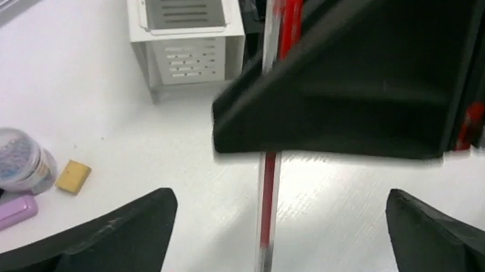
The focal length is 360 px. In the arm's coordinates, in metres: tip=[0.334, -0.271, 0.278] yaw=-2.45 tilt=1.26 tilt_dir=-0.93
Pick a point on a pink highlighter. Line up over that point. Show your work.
Pink highlighter: at (20, 209)
Spot straight below the gripper: (248, 259)
Offset right in the image ≈ -0.239 m
Offset up in the image ≈ 0.044 m
Image right, in the arm's axes = (cos(yaw), sin(yaw)) = (cos(-2.45), sin(-2.45)) = (-0.770, -0.638)
Image up, in the arm's axes = (-sin(yaw), cos(yaw)) = (0.638, -0.770)
Move = offset right * image right + offset up * image up = -0.239 * (-0.770, -0.638) + 0.044 * (0.638, -0.770) = (0.212, 0.119) m
Target = tip + move = (0.334, -0.271) + (0.212, 0.119) = (0.546, -0.152) m
Distance to move = sqrt(0.212^2 + 0.119^2) = 0.243 m
Lined up before the move (within 0.02 m)? 0.243 >= 0.02, so no
